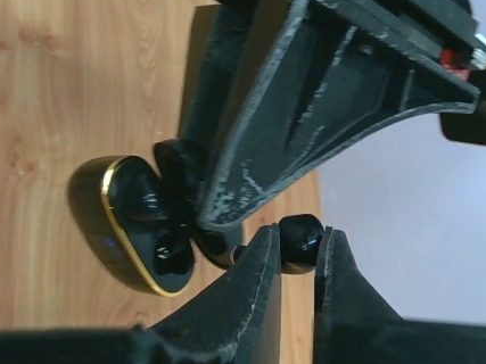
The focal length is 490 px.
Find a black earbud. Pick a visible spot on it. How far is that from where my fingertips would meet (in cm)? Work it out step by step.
Where the fingertips would meet: at (294, 243), depth ≈ 14.9 cm
Black earbud: at (300, 238), depth ≈ 13.5 cm
Ahead = object depth - fingertip depth = 13.5 - 14.9 = -1.4 cm
Right of the fingertips ≈ 0.2 cm
Down from the fingertips ≈ -0.3 cm
Straight-line distance = sqrt(ahead^2 + right^2 + down^2) = sqrt((-1.4)^2 + 0.2^2 + (-0.3)^2) = 1.4 cm
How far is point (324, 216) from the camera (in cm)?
68.7
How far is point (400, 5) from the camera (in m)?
0.17
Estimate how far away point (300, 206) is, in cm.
63.1
